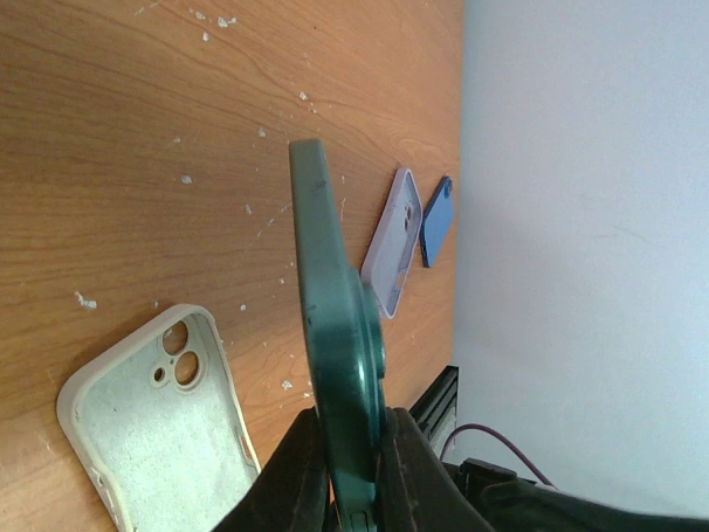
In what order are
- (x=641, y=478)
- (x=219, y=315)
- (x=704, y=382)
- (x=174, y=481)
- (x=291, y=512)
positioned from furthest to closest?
1. (x=641, y=478)
2. (x=704, y=382)
3. (x=219, y=315)
4. (x=174, y=481)
5. (x=291, y=512)

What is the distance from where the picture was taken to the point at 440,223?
25.00 inches

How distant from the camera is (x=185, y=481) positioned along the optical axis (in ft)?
0.723

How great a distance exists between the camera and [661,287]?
0.684 meters

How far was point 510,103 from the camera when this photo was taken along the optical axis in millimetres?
750

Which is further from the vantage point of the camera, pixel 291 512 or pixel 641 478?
pixel 641 478

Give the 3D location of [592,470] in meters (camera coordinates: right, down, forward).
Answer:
(0.388, 0.334, 0.744)

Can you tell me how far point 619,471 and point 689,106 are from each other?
22.14 inches

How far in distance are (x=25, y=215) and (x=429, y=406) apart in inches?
22.96

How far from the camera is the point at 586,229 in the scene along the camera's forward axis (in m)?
0.719

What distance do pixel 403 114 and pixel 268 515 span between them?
1.563 feet

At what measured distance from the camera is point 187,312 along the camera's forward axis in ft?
0.678

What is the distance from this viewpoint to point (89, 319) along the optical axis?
0.173 m

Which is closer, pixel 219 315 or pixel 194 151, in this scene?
pixel 194 151

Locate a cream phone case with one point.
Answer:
[163, 426]

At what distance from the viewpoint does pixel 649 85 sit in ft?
2.209

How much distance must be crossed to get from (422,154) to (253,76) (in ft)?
1.113

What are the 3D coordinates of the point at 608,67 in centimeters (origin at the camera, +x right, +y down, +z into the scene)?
(38.4, -30.0, 69.3)

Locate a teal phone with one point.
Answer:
[332, 303]
